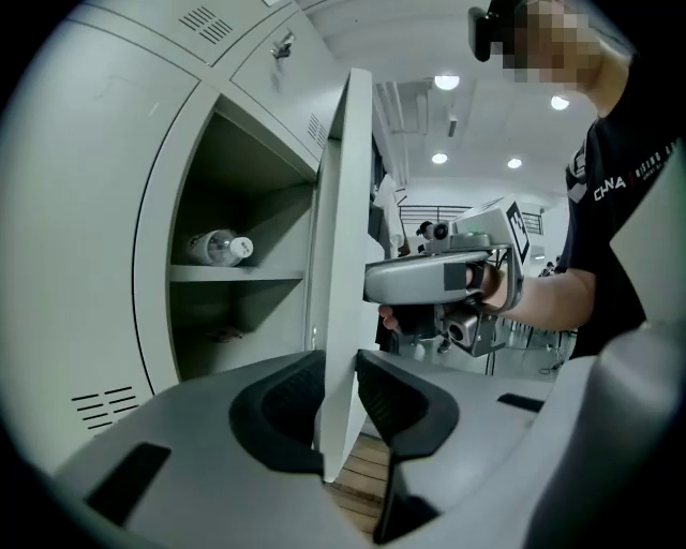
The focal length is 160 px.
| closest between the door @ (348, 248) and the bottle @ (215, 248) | door |
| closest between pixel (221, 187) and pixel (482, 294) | pixel (482, 294) |
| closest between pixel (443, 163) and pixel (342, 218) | pixel (342, 218) |
